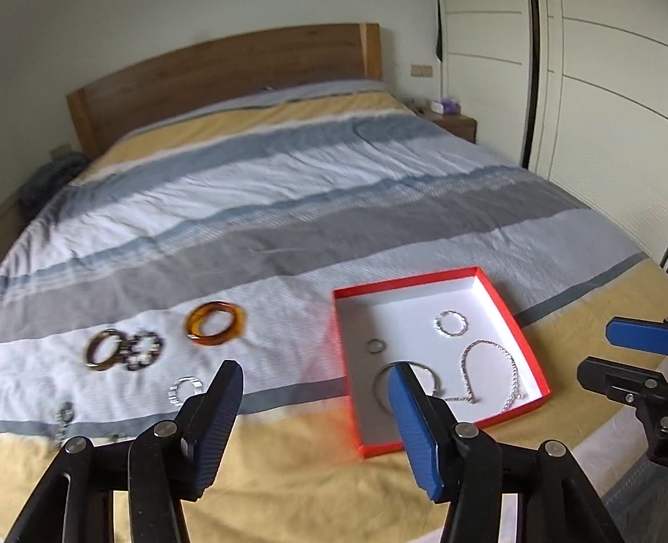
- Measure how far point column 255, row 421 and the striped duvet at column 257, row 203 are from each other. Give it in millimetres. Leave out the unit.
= 483
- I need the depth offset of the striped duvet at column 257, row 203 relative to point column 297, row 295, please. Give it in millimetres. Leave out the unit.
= 228
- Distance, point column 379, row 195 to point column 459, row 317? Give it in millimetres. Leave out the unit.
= 349
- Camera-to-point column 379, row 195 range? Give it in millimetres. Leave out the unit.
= 652
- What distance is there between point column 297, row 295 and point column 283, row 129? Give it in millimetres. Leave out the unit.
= 966
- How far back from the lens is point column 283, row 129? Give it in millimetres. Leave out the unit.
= 1174
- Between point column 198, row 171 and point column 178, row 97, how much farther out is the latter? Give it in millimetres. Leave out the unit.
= 513
